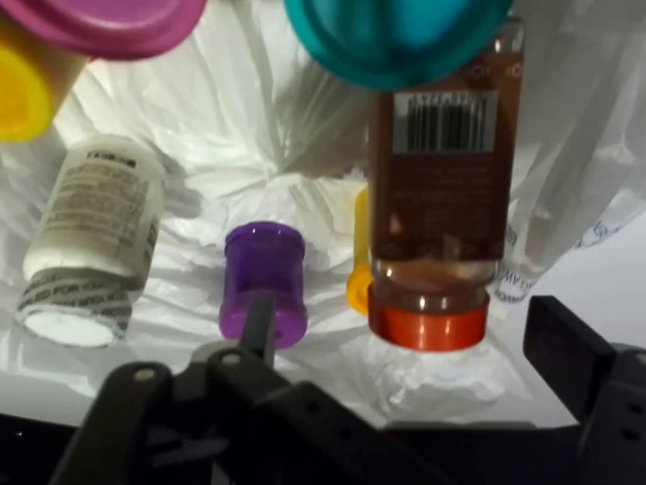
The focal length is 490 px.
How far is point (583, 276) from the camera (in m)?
0.32
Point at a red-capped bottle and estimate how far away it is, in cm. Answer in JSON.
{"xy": [441, 195], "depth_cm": 15.4}
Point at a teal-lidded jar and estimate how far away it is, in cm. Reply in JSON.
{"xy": [402, 37], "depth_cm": 12.0}
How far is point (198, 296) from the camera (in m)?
0.29
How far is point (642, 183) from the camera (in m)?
0.19
